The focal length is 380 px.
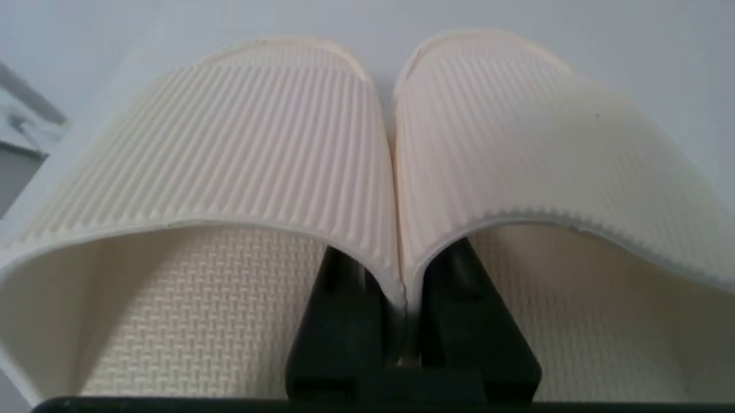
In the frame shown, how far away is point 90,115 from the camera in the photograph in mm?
284

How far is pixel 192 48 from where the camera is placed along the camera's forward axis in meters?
0.231

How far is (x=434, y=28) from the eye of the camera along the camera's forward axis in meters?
0.187

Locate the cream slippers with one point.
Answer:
[231, 149]
